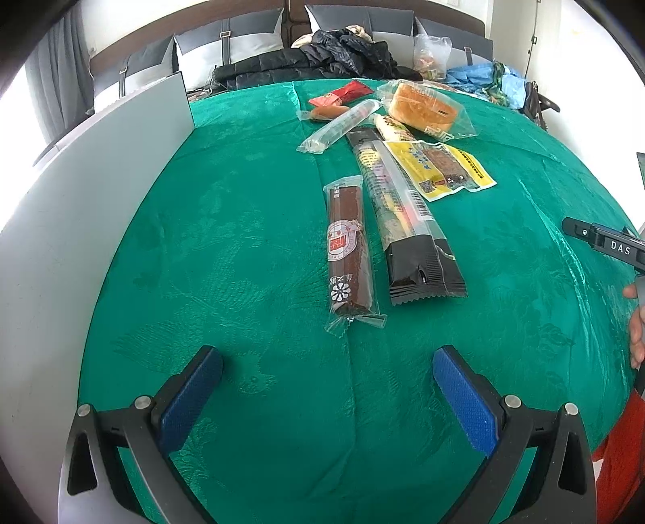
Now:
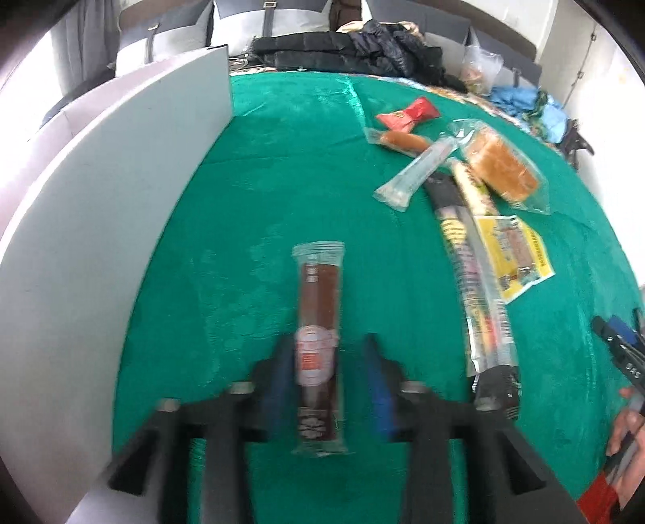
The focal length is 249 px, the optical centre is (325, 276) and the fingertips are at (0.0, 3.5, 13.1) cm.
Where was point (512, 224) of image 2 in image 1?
[435, 147]
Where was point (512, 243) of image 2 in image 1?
[433, 157]
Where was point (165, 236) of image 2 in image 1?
[140, 208]
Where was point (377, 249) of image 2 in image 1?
[295, 180]
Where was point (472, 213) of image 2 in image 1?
[385, 141]
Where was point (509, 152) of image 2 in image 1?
[415, 89]
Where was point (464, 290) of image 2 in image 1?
[372, 188]
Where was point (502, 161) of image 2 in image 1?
[414, 100]
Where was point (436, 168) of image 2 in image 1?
[358, 123]
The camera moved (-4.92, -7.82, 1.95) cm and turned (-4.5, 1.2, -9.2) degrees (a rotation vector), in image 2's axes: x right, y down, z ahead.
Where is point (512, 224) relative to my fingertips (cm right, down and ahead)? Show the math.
In image 1: (435, 147)
Lens distortion: too large to triangulate
Depth ≈ 18.0 cm
Right of the camera ≈ 17.5 cm
Down from the camera ≈ -4.9 cm
From the fingertips = (right, down, depth) − fingertips = (17.5, -4.9, 18.0) − (0.0, 3.5, 13.1) = (17.5, -8.4, 4.9) cm
Between the fingers? no
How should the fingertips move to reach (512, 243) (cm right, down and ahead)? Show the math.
In image 1: (433, 157)
Lens distortion: too large to triangulate
Depth ≈ 16.8 cm
Right of the camera ≈ 16.1 cm
Down from the camera ≈ -2.8 cm
From the fingertips = (right, down, depth) − fingertips = (16.1, -2.8, 16.8) − (0.0, 3.5, 13.1) = (16.1, -6.3, 3.7) cm
Between the fingers? no
